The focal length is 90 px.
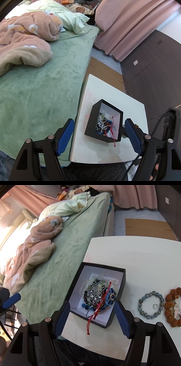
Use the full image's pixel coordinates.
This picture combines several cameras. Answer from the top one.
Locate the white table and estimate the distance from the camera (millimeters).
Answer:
[133,108], 433 millimeters

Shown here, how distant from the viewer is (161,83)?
0.726 metres

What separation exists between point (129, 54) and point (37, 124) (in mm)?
1885

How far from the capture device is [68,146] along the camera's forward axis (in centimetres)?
19.9

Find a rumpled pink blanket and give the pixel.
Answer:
(19, 46)

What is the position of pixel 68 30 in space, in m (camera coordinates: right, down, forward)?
(-0.188, -0.492, 0.560)

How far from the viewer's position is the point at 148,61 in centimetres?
102.5

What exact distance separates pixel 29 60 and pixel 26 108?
0.493 ft

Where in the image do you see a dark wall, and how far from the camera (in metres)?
(168, 78), 0.652 metres

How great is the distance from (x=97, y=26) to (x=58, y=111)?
138.2 cm

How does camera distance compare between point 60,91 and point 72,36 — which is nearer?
point 60,91

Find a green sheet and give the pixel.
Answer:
[39,89]

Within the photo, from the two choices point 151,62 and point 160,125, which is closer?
point 160,125

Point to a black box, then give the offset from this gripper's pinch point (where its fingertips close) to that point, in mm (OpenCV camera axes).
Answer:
(90,121), offset (-13, 51, 126)

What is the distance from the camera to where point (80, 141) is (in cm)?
22.0

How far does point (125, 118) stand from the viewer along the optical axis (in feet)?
1.200

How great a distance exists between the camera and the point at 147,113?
77.1cm

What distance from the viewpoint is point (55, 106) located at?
9.70 inches

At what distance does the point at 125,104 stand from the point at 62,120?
0.326 metres

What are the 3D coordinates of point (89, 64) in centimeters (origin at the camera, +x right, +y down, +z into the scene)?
(-2.2, -38.7, 121.9)

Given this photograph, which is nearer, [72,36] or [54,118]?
[54,118]

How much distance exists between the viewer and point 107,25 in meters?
1.092
